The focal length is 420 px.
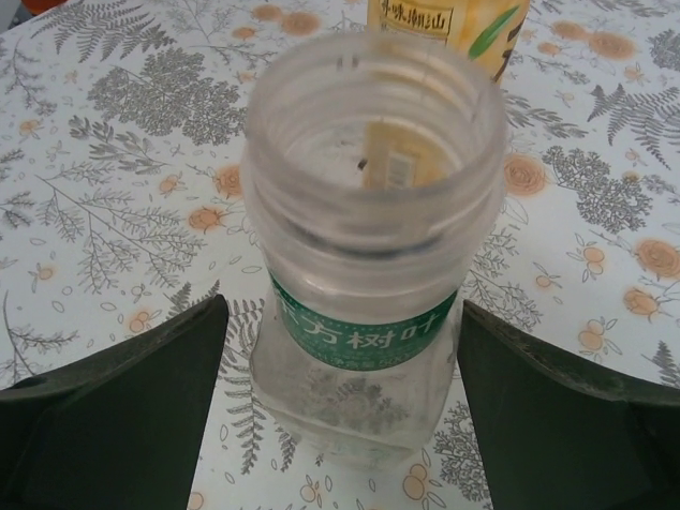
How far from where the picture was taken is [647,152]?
0.317 m

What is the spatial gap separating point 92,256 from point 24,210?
0.243 feet

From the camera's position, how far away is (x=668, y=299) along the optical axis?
0.840 ft

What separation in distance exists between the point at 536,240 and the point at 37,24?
514mm

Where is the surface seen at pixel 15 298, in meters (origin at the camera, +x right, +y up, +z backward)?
(-0.207, -0.028, -0.269)

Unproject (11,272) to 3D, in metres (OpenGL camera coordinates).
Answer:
(-0.218, -0.012, -0.279)

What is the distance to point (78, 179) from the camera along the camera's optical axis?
318mm

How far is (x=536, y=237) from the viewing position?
281 mm

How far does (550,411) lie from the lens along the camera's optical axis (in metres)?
0.080

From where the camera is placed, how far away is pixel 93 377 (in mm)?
78

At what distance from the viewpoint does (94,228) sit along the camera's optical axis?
0.295m

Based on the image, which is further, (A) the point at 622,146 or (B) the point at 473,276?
(A) the point at 622,146

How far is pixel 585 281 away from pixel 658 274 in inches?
1.88

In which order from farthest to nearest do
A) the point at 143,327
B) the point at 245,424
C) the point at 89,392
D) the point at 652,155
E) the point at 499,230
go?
the point at 652,155, the point at 499,230, the point at 143,327, the point at 245,424, the point at 89,392

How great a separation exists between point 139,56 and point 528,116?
0.353 m

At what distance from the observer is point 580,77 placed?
0.363 meters

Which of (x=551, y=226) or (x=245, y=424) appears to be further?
(x=551, y=226)
